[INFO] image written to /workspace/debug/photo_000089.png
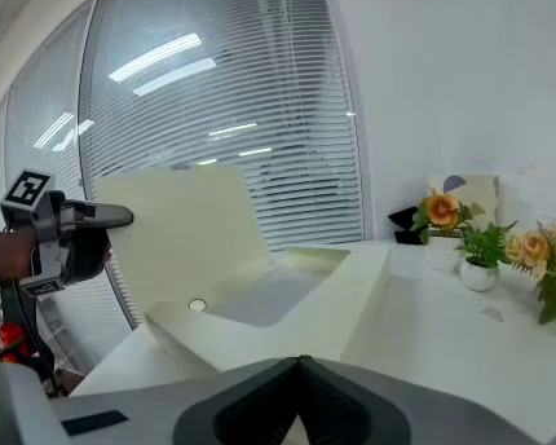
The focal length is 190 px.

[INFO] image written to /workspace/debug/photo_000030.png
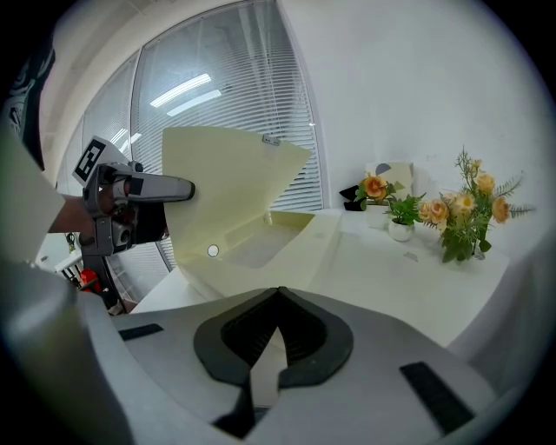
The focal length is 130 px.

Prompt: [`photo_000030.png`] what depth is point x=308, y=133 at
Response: Around 533mm

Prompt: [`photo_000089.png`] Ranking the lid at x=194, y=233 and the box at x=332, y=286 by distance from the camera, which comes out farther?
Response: The lid

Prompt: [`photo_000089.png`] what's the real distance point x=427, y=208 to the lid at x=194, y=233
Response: Around 403mm

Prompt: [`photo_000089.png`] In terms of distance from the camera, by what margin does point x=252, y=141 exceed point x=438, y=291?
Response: Around 394mm

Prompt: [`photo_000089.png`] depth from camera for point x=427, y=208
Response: Around 284mm

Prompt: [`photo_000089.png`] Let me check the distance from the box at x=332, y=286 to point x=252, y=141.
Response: Around 549mm

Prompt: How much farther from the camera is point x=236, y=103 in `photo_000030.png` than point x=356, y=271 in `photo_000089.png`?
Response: 264mm

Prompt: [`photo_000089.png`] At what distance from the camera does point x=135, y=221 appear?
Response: Around 274mm

